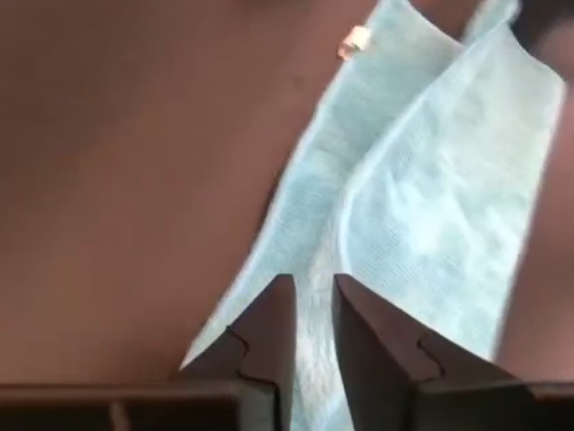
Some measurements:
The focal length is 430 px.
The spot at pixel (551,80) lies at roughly 13 in from the camera.
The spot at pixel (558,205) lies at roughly 12 in from the camera.
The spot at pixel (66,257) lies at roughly 7 in from the camera.
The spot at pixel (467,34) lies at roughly 13 in from the camera.
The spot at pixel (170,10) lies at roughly 10 in from the camera.
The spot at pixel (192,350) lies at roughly 7 in from the camera.
